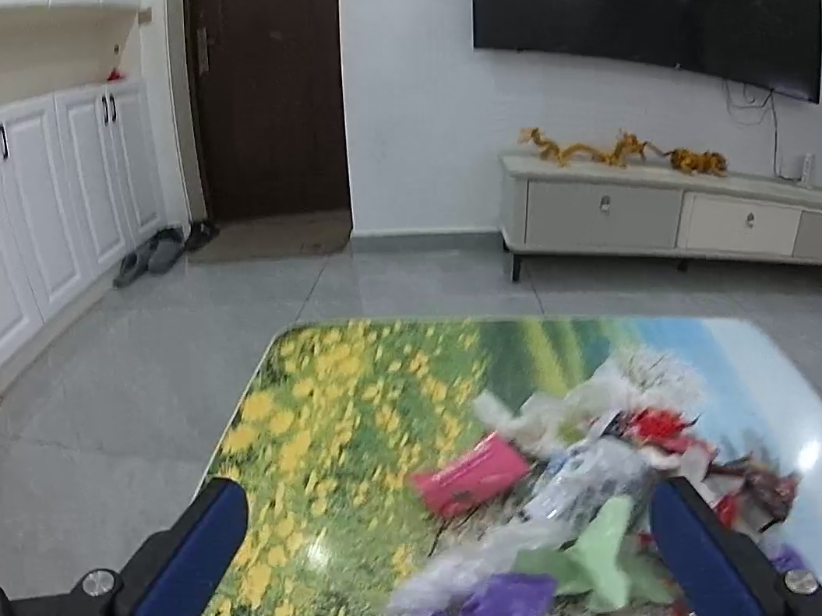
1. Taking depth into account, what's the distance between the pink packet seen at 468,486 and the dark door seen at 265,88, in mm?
2452 mm
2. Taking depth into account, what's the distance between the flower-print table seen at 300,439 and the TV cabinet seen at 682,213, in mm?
1616 mm
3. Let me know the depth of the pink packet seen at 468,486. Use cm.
30.1 cm
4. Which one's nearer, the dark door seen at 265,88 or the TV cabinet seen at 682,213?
The TV cabinet
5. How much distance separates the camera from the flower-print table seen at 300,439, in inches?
14.8 in
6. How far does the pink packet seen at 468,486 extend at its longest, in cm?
7.4 cm
